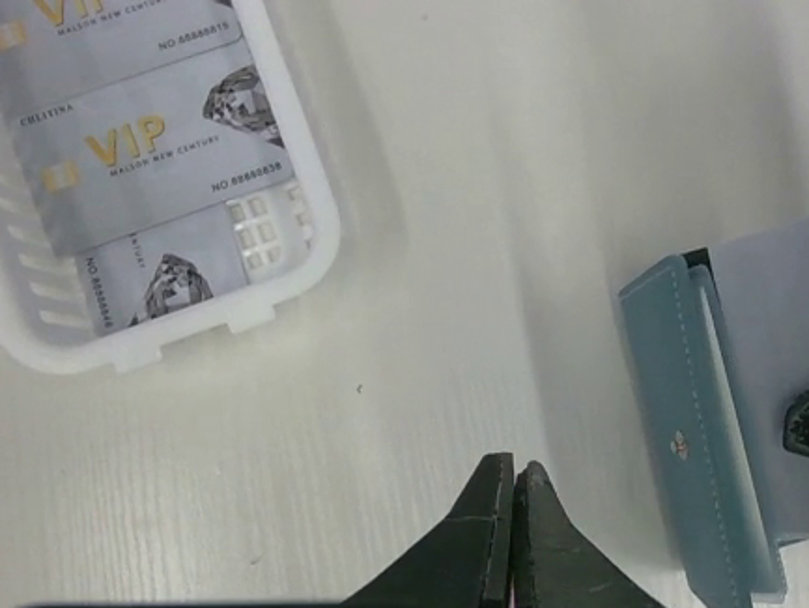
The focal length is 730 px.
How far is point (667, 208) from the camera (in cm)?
27.4
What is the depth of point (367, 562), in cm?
25.6
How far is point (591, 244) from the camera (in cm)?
27.0
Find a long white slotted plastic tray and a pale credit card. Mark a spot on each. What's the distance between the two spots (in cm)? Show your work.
Long white slotted plastic tray: at (30, 287), depth ≈ 22.5 cm
Pale credit card: at (174, 141), depth ≈ 25.4 cm
Gap in the image plane ≈ 6.4 cm
Depth gap = 25.4 − 22.5 = 2.9 cm
Straight-line distance = √(gap in the image plane² + depth gap²) = √(6.4² + 2.9²) = 7.0 cm
